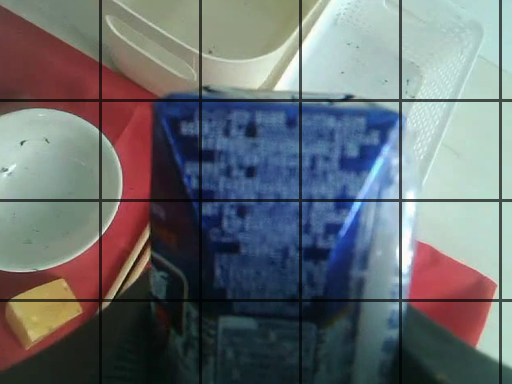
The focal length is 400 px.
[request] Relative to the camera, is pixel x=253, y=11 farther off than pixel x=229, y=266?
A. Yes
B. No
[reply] A
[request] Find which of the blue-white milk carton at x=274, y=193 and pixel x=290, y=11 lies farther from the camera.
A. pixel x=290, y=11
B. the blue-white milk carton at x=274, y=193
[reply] A
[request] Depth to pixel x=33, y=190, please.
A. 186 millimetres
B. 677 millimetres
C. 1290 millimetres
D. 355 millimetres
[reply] D
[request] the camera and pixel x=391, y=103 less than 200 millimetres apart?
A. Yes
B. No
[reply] B
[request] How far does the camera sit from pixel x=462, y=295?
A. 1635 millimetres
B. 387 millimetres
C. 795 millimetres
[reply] B
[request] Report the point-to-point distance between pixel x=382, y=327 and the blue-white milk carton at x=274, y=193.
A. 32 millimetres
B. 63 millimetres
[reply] A
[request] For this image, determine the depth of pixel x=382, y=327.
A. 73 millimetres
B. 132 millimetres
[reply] A
